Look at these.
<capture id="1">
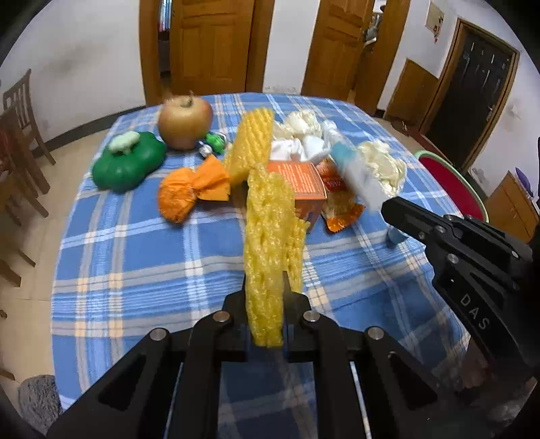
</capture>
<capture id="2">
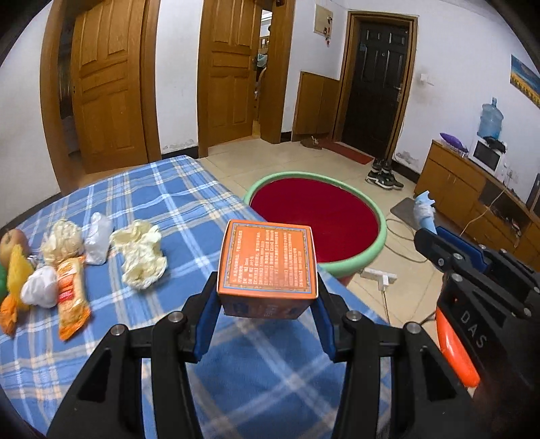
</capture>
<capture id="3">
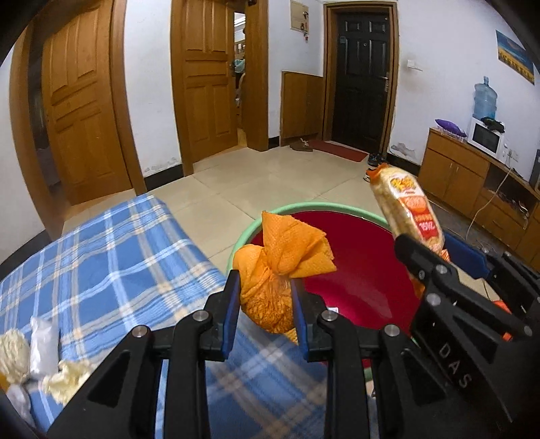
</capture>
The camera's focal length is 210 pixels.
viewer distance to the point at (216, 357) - 62 mm.
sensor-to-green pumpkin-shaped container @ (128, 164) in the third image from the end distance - 172 mm.
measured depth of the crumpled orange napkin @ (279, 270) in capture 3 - 104 mm.
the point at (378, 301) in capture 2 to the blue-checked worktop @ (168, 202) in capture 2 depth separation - 485 mm.
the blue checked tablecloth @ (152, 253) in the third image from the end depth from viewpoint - 145 mm.
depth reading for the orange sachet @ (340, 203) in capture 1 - 177 mm.
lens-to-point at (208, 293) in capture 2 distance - 88 mm.
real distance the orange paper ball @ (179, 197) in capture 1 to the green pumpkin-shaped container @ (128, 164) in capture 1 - 82 mm.
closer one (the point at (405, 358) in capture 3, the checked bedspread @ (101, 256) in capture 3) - The point at (405, 358) in capture 3.
